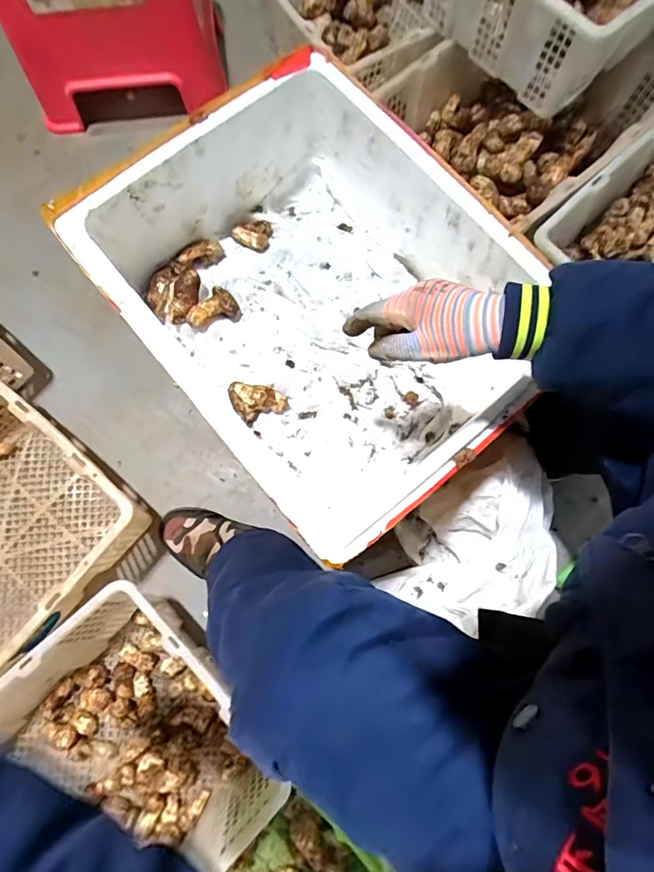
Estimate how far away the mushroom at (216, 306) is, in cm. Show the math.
Endpoints: (192, 328), (231, 294)
Physical size ≈ 8.3 cm
Size in the image = √((231 − 192)² + (328 − 294)²) = 52 px
Focal length ≈ 480 px
Distance = focal length × physical size ÷ size in the image = 480 × 8.3 ÷ 52 = 76.6 cm
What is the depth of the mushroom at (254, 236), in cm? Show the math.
Endpoints: (231, 236), (272, 236)
Physical size ≈ 6.9 cm
Size in the image = 272 − 231 = 41 px
Distance = focal length × physical size ÷ size in the image = 480 × 6.9 ÷ 41 = 80.8 cm
